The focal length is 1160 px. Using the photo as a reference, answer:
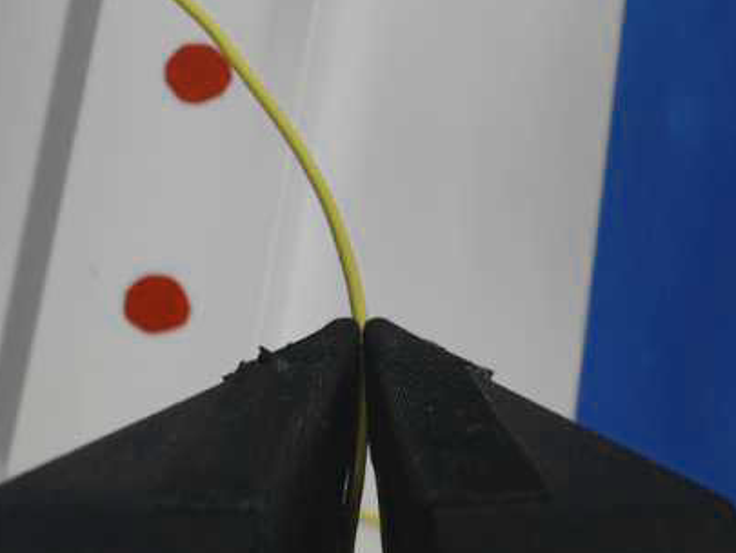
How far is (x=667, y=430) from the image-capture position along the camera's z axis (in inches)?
12.61

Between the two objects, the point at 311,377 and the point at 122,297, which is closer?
the point at 311,377

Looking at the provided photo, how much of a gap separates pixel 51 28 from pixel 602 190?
0.16 m

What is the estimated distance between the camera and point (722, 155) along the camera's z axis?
1.074 ft

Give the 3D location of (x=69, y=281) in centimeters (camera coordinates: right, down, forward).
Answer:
(-7.6, 0.1, 29.2)

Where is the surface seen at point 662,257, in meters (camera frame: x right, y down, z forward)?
(0.083, -0.005, 0.326)

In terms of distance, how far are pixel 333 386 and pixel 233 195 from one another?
17.2 centimetres

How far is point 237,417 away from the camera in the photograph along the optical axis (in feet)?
0.33

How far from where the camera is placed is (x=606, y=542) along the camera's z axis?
0.241 feet

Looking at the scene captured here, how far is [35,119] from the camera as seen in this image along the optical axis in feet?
1.03

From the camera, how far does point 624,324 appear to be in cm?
32.4

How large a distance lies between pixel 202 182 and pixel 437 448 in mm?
211

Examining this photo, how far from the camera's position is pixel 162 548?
7.1 cm

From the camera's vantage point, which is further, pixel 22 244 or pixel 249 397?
pixel 22 244

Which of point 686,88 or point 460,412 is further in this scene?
point 686,88

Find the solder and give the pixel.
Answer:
(309, 170)

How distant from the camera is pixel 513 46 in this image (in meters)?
0.33

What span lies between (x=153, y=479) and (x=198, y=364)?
0.21 meters
